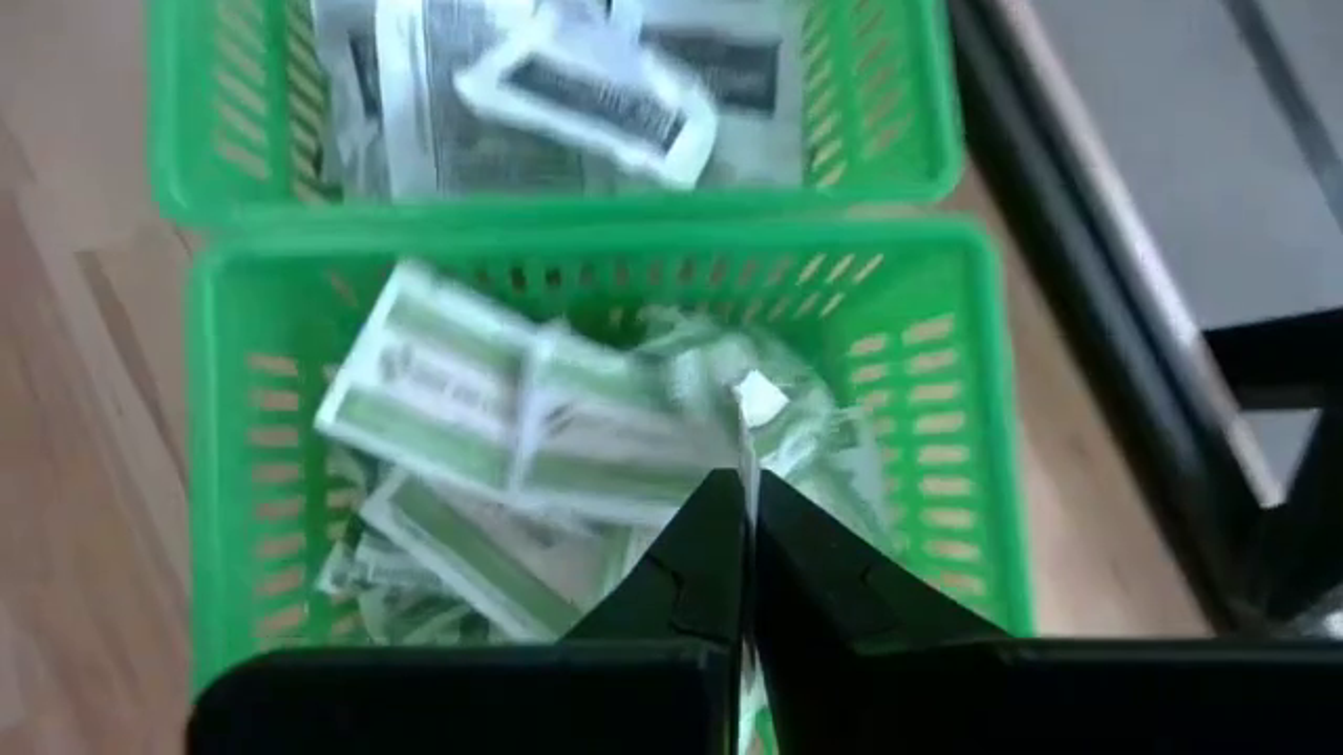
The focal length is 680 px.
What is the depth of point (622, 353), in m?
0.135
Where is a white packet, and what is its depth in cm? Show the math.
Pixel: (567, 82)
Endpoints: (492, 51), (714, 134)
Span in pixels = sqrt((714 - 492)^2 + (134 - 51)^2) = 237 px
Actual span: about 5.0 cm
Depth = focal length * actual span / span in pixels = 680 * 5.0 / 237 = 14.3 cm
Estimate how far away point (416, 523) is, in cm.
13.4
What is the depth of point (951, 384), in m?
0.148
